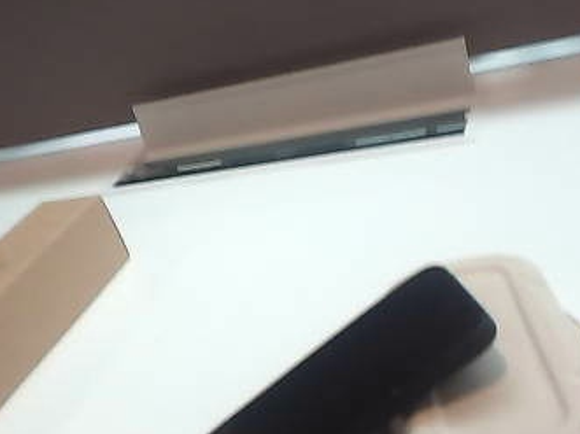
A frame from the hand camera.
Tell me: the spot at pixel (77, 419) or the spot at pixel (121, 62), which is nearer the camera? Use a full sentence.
Of the spot at pixel (77, 419) and the spot at pixel (121, 62), the shallower in depth is the spot at pixel (77, 419).
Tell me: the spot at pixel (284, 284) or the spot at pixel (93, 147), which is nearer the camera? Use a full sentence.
Of the spot at pixel (284, 284) and the spot at pixel (93, 147), the shallower in depth is the spot at pixel (284, 284).
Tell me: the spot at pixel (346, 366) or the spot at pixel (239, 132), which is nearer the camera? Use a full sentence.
Of the spot at pixel (346, 366) and the spot at pixel (239, 132), the shallower in depth is the spot at pixel (346, 366).
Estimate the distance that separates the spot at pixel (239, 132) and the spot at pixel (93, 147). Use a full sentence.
A straight line from the spot at pixel (239, 132) to the spot at pixel (93, 147) would be 0.228 m long.
